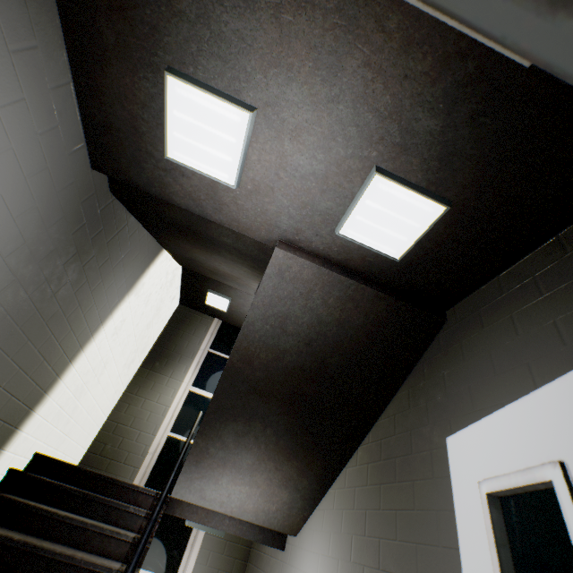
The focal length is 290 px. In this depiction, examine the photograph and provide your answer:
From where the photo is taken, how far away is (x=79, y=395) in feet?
11.6

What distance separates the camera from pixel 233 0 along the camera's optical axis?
1.29 m

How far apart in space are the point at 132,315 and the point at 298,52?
3.90 meters

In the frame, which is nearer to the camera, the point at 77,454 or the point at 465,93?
the point at 465,93

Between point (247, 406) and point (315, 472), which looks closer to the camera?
point (247, 406)

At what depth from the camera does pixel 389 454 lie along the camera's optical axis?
233 cm

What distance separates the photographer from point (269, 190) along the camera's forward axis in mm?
1943

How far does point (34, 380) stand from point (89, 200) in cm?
168

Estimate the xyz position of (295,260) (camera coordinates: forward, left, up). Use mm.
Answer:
(2199, -72, 203)

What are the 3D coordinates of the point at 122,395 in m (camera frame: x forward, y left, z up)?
(5.19, 2.97, -1.97)

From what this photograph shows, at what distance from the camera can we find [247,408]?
2.70m

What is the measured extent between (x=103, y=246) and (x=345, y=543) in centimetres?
341

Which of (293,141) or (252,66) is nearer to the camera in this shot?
(252,66)

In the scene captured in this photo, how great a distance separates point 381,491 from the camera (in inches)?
88.4

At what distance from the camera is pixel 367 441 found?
2.69m

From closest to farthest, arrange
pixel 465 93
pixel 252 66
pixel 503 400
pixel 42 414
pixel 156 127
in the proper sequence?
1. pixel 465 93
2. pixel 252 66
3. pixel 503 400
4. pixel 156 127
5. pixel 42 414

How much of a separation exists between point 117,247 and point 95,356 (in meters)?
1.50

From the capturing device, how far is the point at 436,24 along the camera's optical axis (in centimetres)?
120

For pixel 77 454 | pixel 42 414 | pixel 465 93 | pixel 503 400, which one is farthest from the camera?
pixel 77 454

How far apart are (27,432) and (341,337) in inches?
124

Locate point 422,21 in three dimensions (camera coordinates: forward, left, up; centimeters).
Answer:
(120, -57, 111)

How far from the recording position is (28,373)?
2418mm

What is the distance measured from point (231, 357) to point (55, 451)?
291 centimetres
